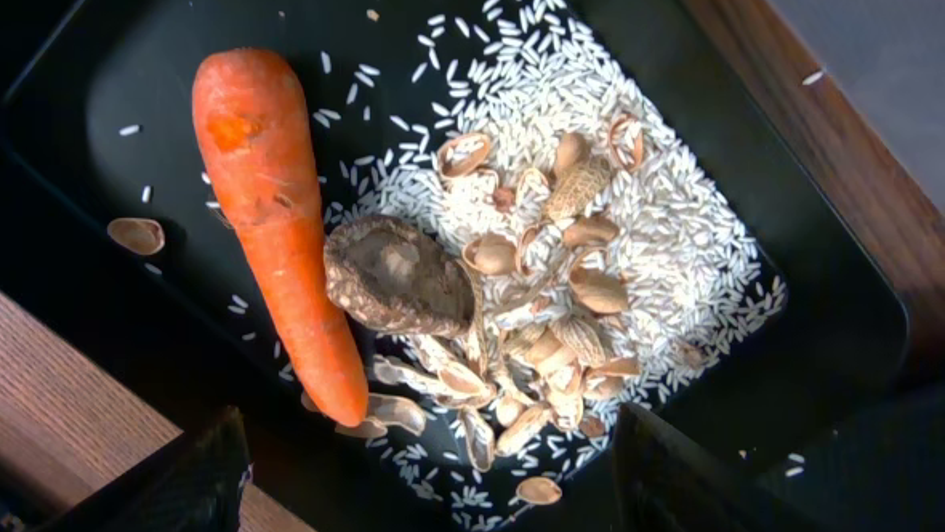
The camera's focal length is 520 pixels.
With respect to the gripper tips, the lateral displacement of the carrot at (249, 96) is 5.0 cm to the left.
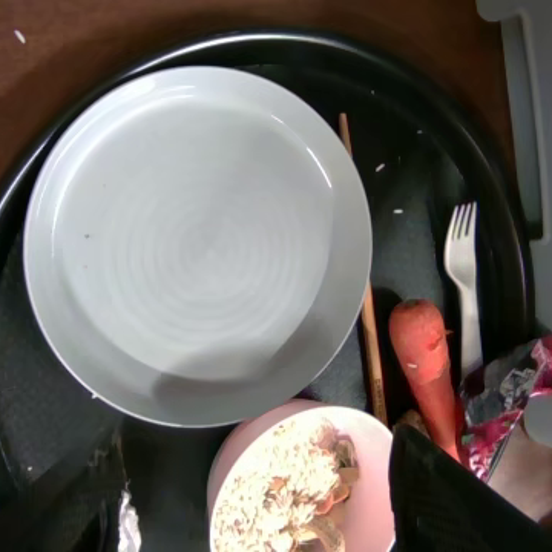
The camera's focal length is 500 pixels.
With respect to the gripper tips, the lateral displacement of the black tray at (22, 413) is 12.0 cm to the left.
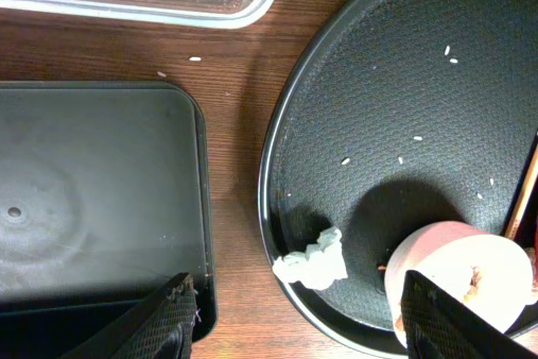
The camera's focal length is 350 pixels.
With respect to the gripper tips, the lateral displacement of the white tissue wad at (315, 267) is 1.1 cm to the right.
